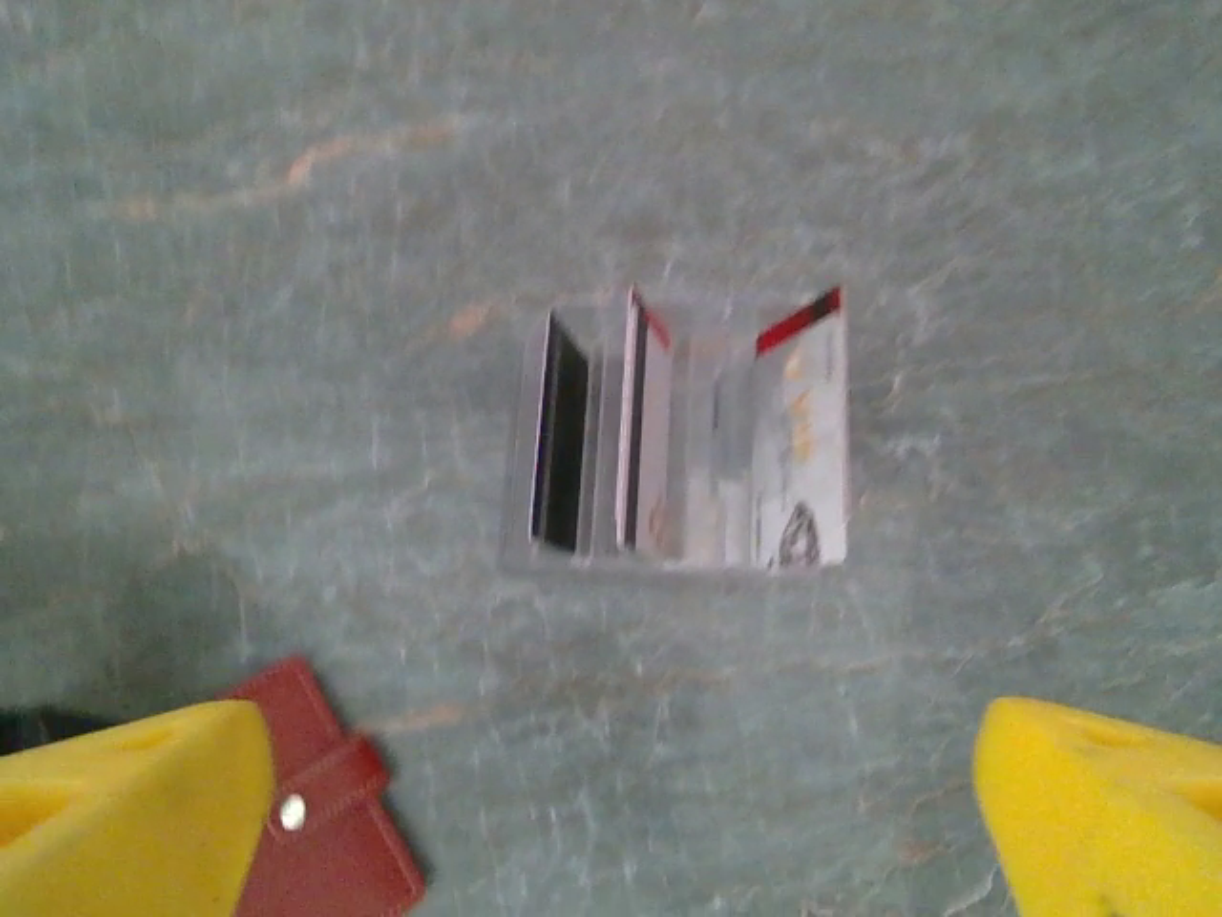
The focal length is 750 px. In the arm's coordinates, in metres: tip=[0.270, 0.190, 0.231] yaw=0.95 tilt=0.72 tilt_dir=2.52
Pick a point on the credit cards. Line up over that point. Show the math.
Credit cards: at (799, 425)
Going straight down, the gripper lands at: (619, 678)
Error right in the picture ~ 0.066 m
Error up in the picture ~ 0.089 m
Picture right, in the arm's axes = (cos(yaw), sin(yaw)) = (cos(0.95), sin(0.95)) = (0.582, 0.813)
Picture up, in the arm's axes = (-sin(yaw), cos(yaw)) = (-0.813, 0.582)
Move = error right * picture right + error up * picture up = 0.066 * (0.582, 0.813) + 0.089 * (-0.813, 0.582) = (-0.034, 0.105) m
New position = tip + move = (0.270, 0.190) + (-0.034, 0.105) = (0.236, 0.295) m
Length of the move = sqrt((-0.034)**2 + 0.105**2) = 0.110 m
Lined up before the move (within 0.02 m)? 0.110 >= 0.02, so no
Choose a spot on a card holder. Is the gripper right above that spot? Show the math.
Card holder: at (325, 841)
Going straight down, the gripper lands at: (619, 678)
Error right in the picture ~ -0.109 m
Error up in the picture ~ -0.058 m
Picture right, in the arm's axes = (cos(yaw), sin(yaw)) = (cos(0.95), sin(0.95)) = (0.582, 0.813)
Picture up, in the arm's axes = (-sin(yaw), cos(yaw)) = (-0.813, 0.582)
Move = error right * picture right + error up * picture up = -0.109 * (0.582, 0.813) + (-0.058) * (-0.813, 0.582) = (-0.016, -0.122) m
New position = tip + move = (0.270, 0.190) + (-0.016, -0.122) = (0.254, 0.068) m
Length of the move = sqrt((-0.016)**2 + (-0.122)**2) = 0.123 m
Lined up (within 0.02 m)? 0.123 >= 0.02, so no
